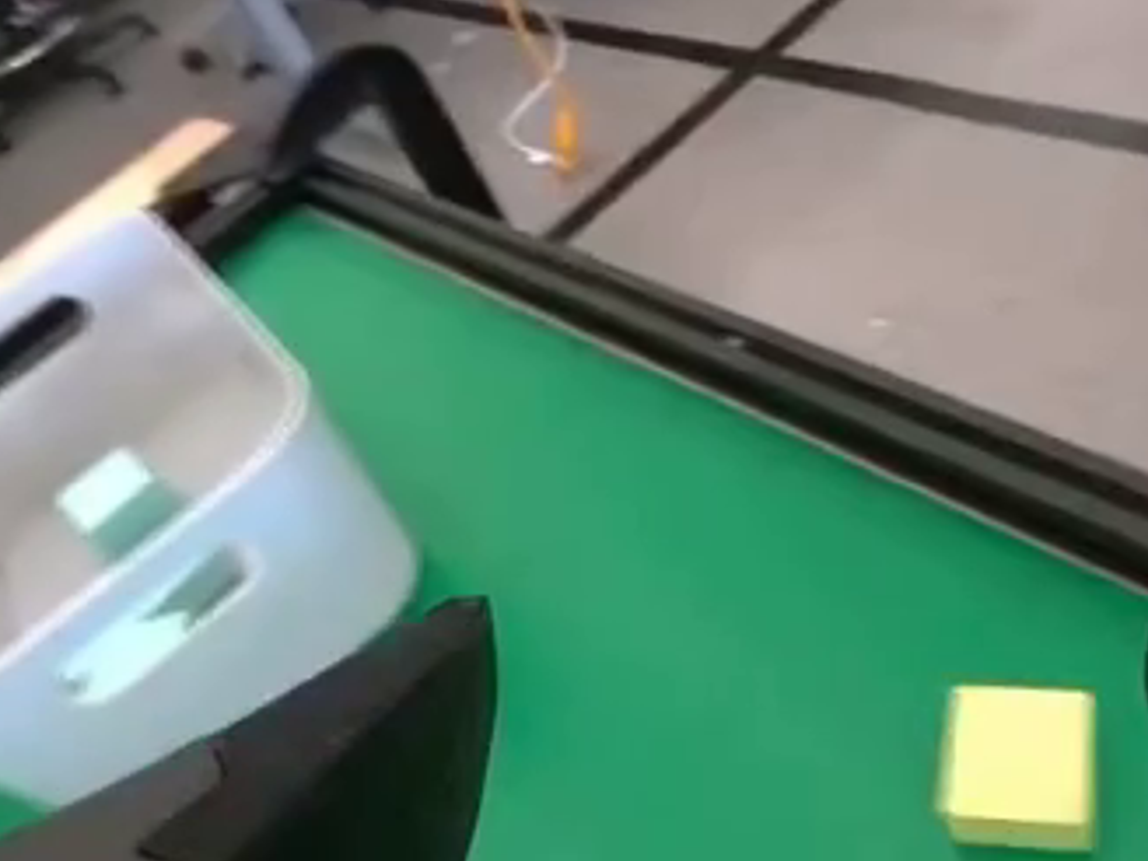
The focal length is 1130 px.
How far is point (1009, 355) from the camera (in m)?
1.451
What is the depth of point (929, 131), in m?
1.809
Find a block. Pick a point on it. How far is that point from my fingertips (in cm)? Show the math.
Where the fingertips would meet: at (818, 641), depth ≈ 10.9 cm
Block: at (1016, 764), depth ≈ 24.0 cm
Forward = object depth - fingertip depth = 24.0 - 10.9 = 13.1 cm
Right of the fingertips ≈ 5.5 cm
Down from the fingertips ≈ 4.9 cm
Total distance = √(forward² + right² + down²) = √(13.1² + 5.5² + 4.9²) = 15.0 cm
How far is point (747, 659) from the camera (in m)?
0.296
